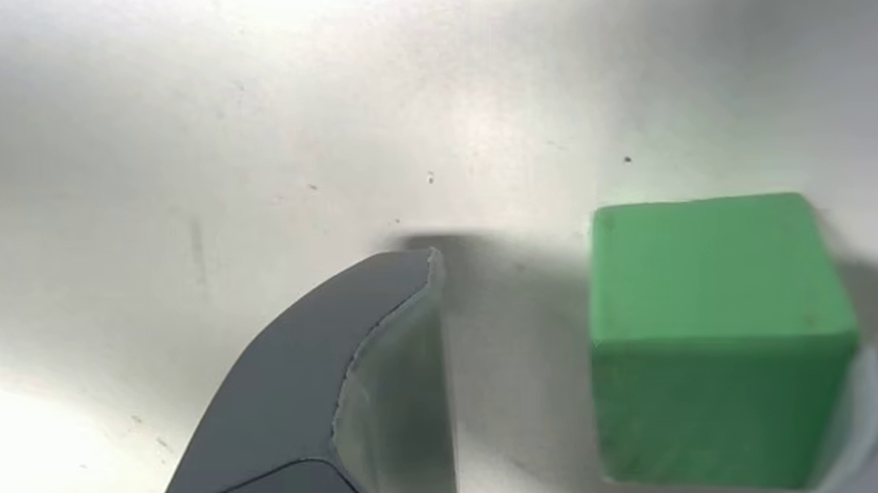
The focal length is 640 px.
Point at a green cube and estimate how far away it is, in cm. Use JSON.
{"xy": [724, 322], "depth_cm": 9.5}
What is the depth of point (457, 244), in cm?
14.4
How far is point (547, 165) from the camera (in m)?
0.127
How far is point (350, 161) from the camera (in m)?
0.136
